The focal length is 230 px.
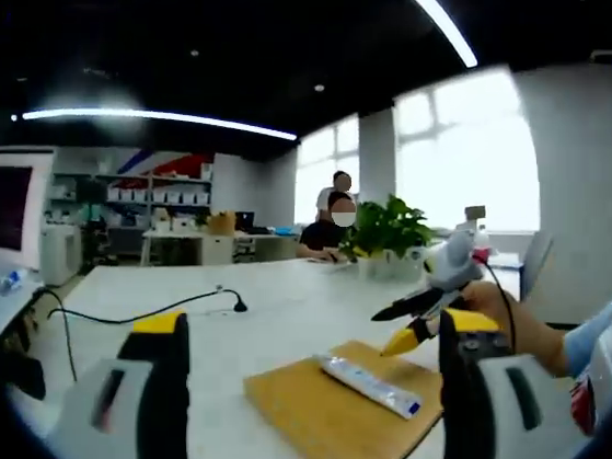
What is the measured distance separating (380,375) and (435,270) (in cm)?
17.2

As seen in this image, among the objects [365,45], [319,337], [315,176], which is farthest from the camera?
[315,176]

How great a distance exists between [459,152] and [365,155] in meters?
1.384

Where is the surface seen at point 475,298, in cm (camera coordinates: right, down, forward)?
(23.8, 10.3, 24.8)

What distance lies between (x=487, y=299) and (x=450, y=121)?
2.632m

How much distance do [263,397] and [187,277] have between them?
2.405 feet

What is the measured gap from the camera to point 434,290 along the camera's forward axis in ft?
1.022

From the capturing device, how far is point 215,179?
15.962ft

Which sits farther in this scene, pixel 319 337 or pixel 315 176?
pixel 315 176

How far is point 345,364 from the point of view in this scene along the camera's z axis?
0.915 ft

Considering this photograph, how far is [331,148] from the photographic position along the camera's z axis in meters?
3.752

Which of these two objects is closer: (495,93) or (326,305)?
(326,305)

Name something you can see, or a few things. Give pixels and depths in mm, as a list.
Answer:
- potted green plant (388, 233): 929 mm

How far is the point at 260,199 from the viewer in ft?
18.230

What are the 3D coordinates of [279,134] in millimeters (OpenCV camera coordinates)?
(-520, -1823, 4121)

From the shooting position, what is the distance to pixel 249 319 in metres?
0.518

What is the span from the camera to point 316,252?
1.462 metres

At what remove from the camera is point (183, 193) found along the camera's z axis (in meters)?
4.412
